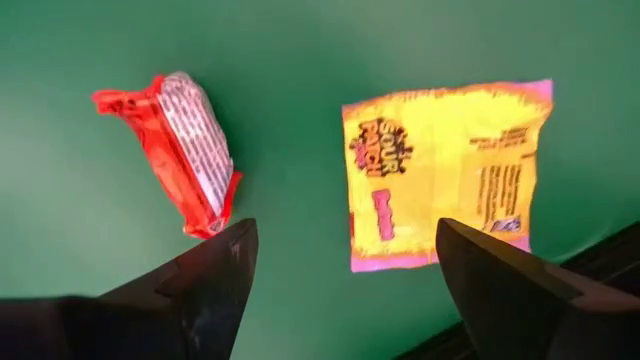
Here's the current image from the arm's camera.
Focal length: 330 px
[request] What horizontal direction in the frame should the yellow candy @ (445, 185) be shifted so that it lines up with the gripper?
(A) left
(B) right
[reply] (A)
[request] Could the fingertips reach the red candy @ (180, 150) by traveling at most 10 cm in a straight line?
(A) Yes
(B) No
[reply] (A)
